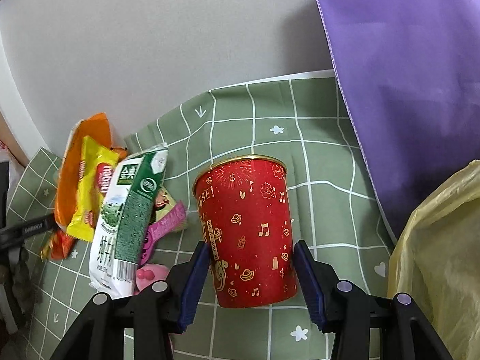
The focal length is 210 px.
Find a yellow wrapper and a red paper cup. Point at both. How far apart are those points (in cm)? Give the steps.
Yellow wrapper: at (98, 160), depth ≈ 20.9 cm
Red paper cup: at (240, 196), depth ≈ 11.1 cm
Gap across the image ≈ 18.7 cm
Depth gap = 20.9 - 11.1 = 9.8 cm
Straight-line distance = sqrt(gap across the image^2 + depth gap^2) = sqrt(18.7^2 + 9.8^2) = 21.1 cm
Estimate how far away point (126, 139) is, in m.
0.29
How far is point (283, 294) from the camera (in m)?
0.10
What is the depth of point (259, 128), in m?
0.21
